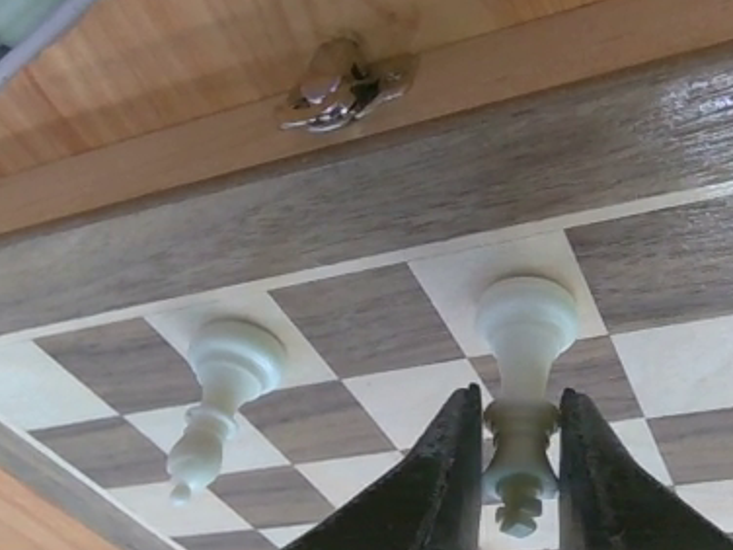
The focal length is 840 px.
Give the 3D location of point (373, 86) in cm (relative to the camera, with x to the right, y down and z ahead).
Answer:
(0.2, -3.2, 14.9)

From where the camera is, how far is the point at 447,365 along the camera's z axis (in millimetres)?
180

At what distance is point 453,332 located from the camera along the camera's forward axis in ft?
0.561

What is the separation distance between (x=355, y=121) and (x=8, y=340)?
4.04 inches

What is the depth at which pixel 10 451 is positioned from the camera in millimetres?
243

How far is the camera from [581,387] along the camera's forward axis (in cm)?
17.6

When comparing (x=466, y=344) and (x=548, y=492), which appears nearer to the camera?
(x=548, y=492)

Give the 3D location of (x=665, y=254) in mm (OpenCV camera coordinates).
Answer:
(53, -4, 144)

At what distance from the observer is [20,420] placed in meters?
0.229

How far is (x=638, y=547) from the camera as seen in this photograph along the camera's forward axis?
75 mm

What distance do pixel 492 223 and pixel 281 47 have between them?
0.050 meters

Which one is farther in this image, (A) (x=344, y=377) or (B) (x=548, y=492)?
(A) (x=344, y=377)

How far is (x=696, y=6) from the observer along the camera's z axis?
0.406 ft

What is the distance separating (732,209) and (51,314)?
140mm

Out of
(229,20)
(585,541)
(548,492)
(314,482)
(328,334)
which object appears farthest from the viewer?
(314,482)

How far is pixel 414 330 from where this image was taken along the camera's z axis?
0.569 feet

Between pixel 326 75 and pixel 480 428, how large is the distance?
0.068 meters

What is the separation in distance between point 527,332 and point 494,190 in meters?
0.029

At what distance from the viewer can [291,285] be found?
171 mm

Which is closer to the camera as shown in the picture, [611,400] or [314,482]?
[611,400]

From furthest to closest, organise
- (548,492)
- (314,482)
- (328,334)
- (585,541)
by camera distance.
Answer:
(314,482) → (328,334) → (548,492) → (585,541)

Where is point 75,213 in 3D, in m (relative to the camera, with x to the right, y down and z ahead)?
(-0.053, -0.011, 0.172)

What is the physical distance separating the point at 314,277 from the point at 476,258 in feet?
0.106
